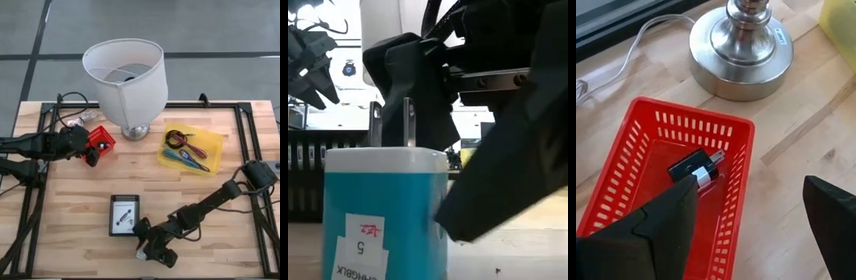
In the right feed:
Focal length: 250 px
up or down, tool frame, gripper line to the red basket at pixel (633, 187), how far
6.2cm down

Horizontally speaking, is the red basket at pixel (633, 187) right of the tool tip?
no

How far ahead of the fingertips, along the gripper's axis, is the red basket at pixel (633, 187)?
10.6cm

